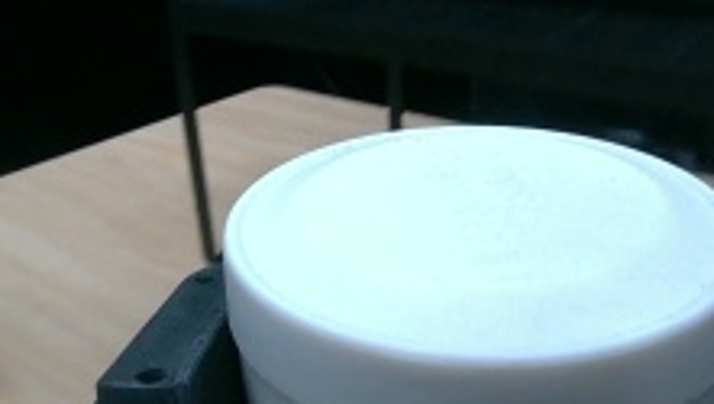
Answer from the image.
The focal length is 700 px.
Operator: camera to pixel (69, 363) distance pls
I need it in centimetres. Leave out the unit.
Robot: 32.2
Operator: camera to the white lid near (486, 260) distance pls
I need it in centimetres. Leave out the unit.
Robot: 7.2
Operator: camera to pixel (657, 234) distance pls
I need it in centimetres. Leave out the unit.
Robot: 7.5
